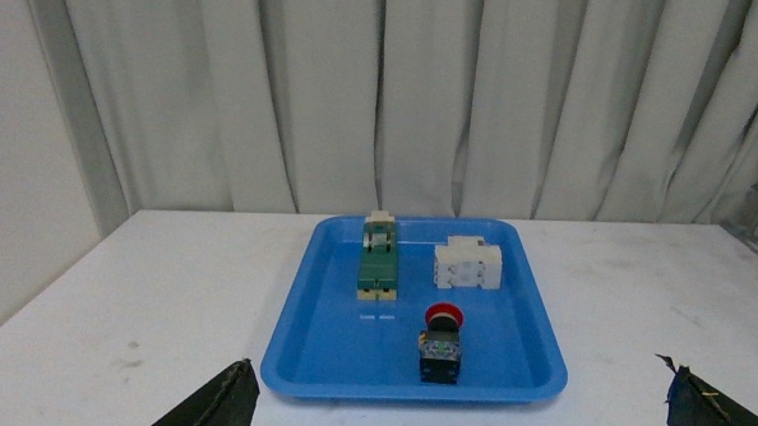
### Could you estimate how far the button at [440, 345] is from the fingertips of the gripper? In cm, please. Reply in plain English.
About 35.9 cm from the button at [440, 345].

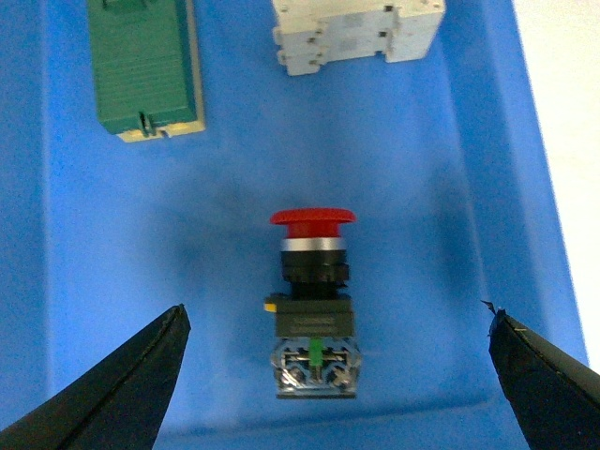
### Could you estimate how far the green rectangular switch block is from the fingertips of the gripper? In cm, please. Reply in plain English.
About 14.1 cm from the green rectangular switch block.

